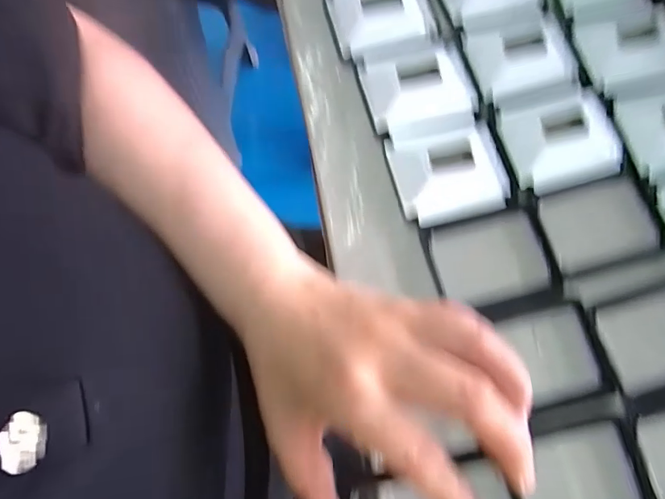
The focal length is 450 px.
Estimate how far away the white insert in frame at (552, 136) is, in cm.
31.2
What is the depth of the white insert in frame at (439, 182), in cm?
30.5
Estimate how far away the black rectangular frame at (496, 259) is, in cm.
29.8
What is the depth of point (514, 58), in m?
0.322
